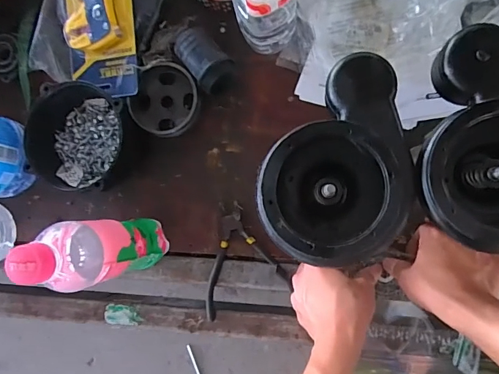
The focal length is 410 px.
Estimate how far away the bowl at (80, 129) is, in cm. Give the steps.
Edge pixels: (72, 81), (72, 191)
Real size ≈ 13.6 cm
Size in pixels = 191 - 81 = 110 px
Distance = focal length × real size / size in pixels = 410 × 13.6 / 110 = 50.7 cm
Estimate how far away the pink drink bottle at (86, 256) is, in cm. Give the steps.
Edge pixels: (6, 276), (161, 224)
Real size ≈ 16.5 cm
Size in pixels = √((161 - 6)² + (276 - 224)²) = 163 px
Distance = focal length × real size / size in pixels = 410 × 16.5 / 163 = 41.5 cm
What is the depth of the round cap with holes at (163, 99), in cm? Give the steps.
Edge pixels: (163, 60), (163, 138)
Real size ≈ 9.6 cm
Size in pixels = 138 - 60 = 78 px
Distance = focal length × real size / size in pixels = 410 × 9.6 / 78 = 50.5 cm
